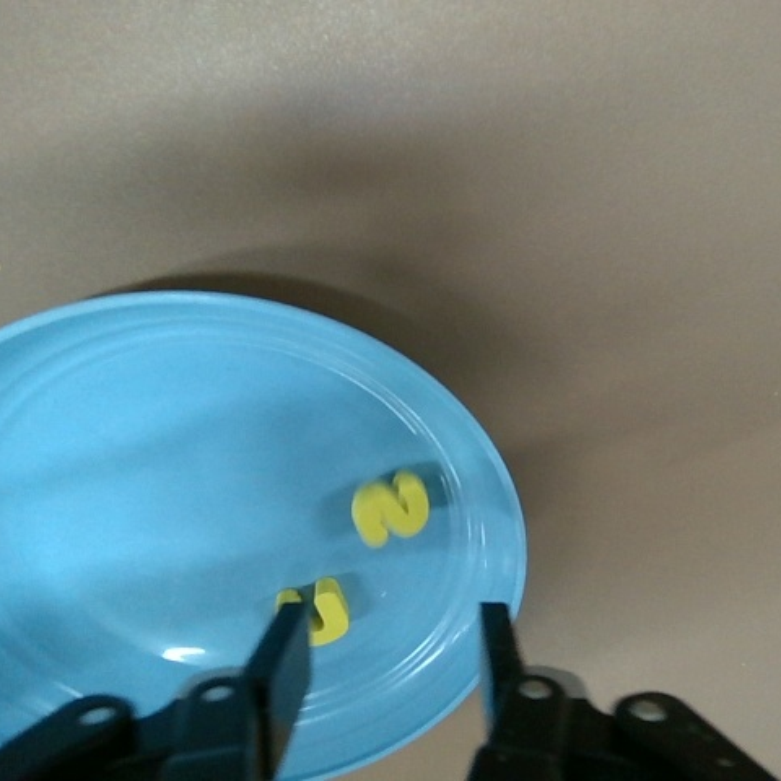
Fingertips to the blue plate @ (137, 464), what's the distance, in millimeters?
95 mm.
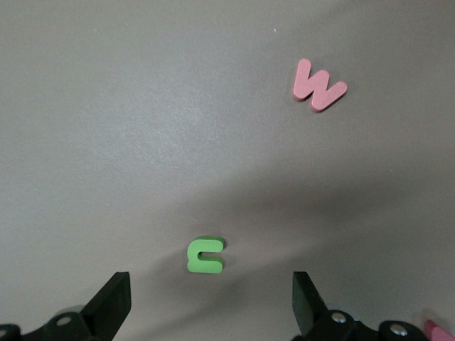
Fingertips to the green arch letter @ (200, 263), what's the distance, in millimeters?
23 mm.
